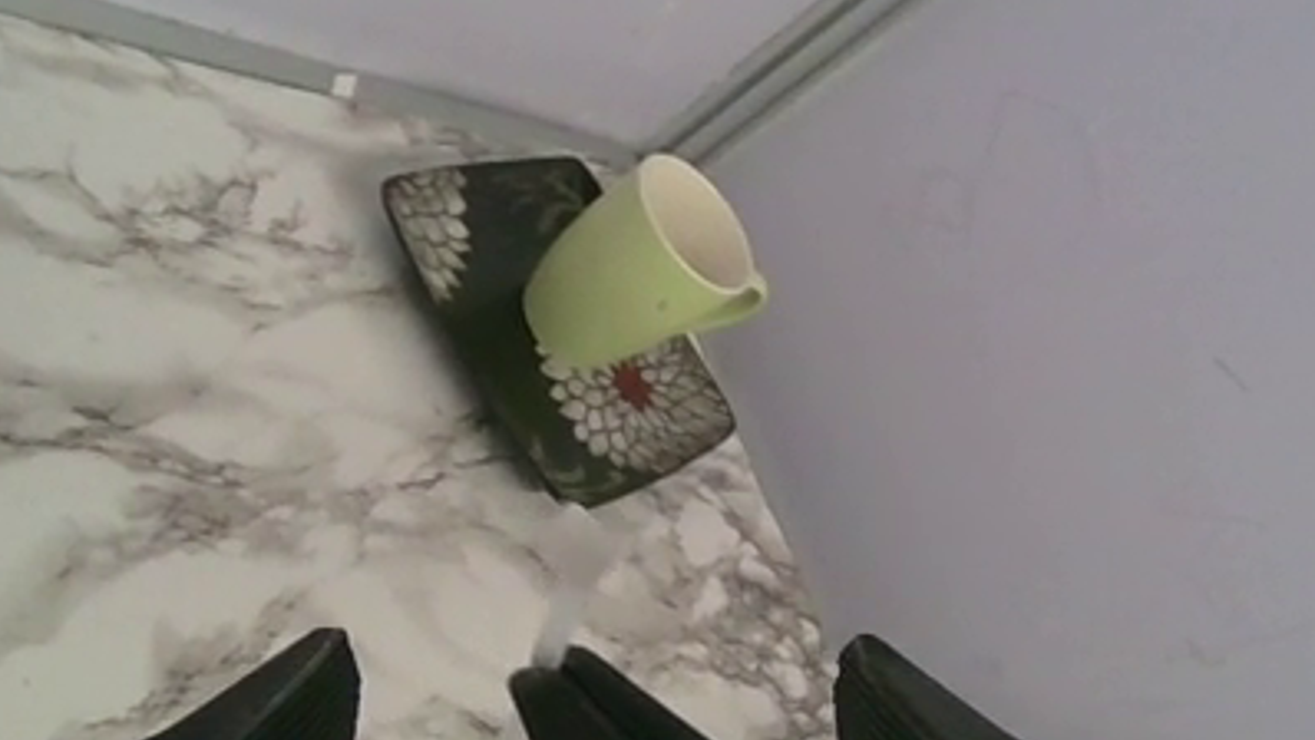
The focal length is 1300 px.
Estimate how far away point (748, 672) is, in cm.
71.8
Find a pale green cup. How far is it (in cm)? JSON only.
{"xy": [652, 262], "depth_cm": 62.9}
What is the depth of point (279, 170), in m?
0.623
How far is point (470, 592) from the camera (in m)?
0.590
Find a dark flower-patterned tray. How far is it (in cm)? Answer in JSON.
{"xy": [606, 427], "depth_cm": 70.2}
